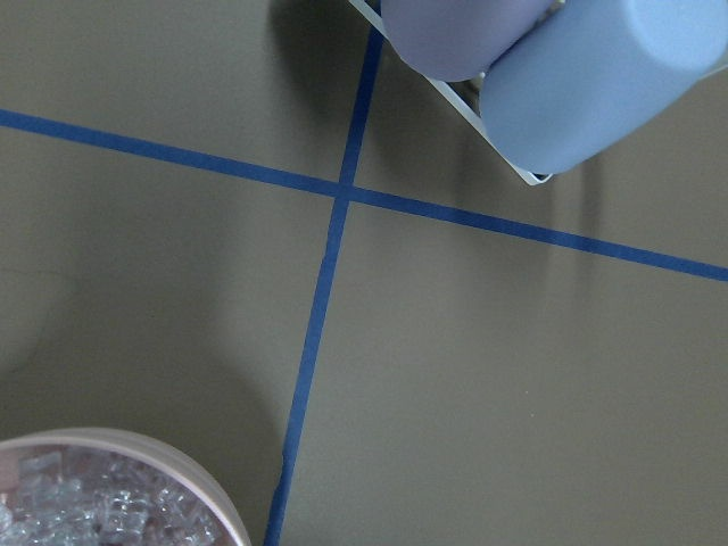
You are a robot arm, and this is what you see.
* **pixel (656, 27) vs pixel (329, 290) nearer:** pixel (656, 27)
* **measured depth of pixel (141, 445):** 10.8 in
* **pixel (382, 179) z-depth:** 14.0 in
* **pixel (562, 422) distance from lens:** 14.9 in
* **distance from camera to pixel (239, 355):** 13.7 in
